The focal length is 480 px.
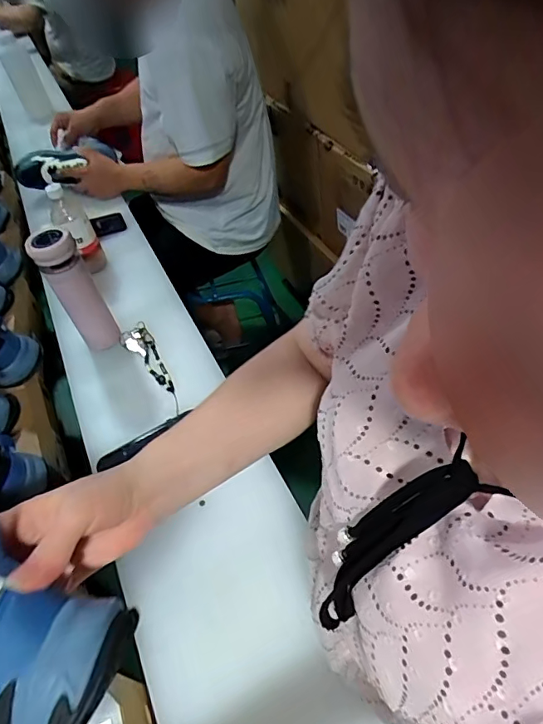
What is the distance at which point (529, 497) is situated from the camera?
0.668 ft

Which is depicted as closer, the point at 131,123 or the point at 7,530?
the point at 7,530

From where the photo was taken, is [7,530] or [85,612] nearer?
[85,612]

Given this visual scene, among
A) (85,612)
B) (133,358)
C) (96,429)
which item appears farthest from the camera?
(133,358)

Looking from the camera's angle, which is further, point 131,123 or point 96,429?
point 131,123

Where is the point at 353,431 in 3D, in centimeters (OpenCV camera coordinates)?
(5.2, 4.4, 30.3)

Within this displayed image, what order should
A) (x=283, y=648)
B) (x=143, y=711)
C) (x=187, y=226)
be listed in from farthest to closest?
1. (x=187, y=226)
2. (x=283, y=648)
3. (x=143, y=711)

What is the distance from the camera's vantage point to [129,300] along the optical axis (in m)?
0.965

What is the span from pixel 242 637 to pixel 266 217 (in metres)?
1.112

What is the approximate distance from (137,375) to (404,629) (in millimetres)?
656

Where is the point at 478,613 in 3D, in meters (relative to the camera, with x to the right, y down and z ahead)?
(0.089, 0.108, 0.207)

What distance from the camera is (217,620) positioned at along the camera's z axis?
569 millimetres

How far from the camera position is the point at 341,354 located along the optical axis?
0.332 m

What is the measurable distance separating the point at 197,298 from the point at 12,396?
97.0cm

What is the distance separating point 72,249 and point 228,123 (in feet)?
1.952

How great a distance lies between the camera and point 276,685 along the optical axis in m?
0.538

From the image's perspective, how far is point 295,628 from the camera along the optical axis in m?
0.580

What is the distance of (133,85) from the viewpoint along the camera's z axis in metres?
1.311

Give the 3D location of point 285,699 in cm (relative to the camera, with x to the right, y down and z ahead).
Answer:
(1.5, 37.0, 52.7)

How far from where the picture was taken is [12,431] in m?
0.682

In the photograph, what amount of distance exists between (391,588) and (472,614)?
0.177 feet

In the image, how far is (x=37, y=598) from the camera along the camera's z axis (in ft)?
0.881

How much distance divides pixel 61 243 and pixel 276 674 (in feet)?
2.123
